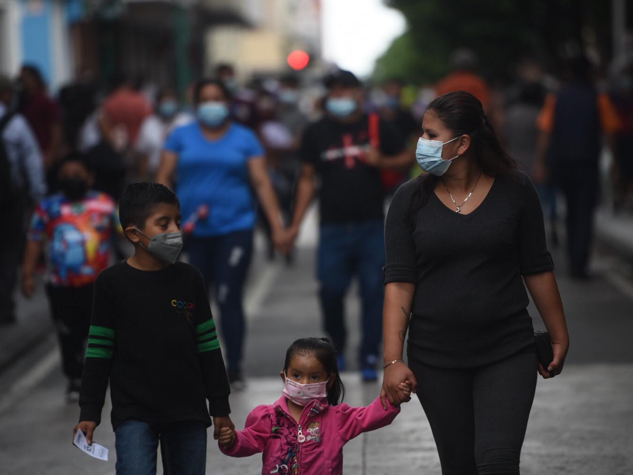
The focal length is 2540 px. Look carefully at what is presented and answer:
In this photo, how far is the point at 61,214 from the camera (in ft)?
50.3

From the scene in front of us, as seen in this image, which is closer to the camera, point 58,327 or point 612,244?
point 58,327

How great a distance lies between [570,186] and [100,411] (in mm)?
15936

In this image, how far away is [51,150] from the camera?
2562 cm

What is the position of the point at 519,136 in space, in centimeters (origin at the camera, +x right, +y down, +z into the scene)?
(235, -117, 2938)

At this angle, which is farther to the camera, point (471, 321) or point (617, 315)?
point (617, 315)

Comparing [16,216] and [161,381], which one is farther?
[16,216]

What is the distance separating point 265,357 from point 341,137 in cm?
265

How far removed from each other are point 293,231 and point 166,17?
198ft

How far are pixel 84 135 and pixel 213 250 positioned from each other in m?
13.7

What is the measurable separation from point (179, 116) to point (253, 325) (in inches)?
532

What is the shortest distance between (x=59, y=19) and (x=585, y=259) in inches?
1234

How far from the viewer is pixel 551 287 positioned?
8.75 metres

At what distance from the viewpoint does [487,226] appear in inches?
335

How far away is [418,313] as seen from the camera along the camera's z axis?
8.64 metres

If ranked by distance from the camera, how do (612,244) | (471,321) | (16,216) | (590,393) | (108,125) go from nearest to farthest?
1. (471,321)
2. (590,393)
3. (16,216)
4. (108,125)
5. (612,244)

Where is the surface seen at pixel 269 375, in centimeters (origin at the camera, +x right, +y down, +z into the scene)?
(-32, 93, 1708)

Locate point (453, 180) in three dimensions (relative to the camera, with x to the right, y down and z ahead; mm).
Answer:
(473, -194, 8733)

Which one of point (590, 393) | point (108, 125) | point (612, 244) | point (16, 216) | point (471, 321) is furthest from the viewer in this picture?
point (612, 244)

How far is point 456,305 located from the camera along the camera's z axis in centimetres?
844

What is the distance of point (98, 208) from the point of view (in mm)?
15427

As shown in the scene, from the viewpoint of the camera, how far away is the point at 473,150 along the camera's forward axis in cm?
873

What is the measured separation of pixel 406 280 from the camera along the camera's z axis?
8632 mm
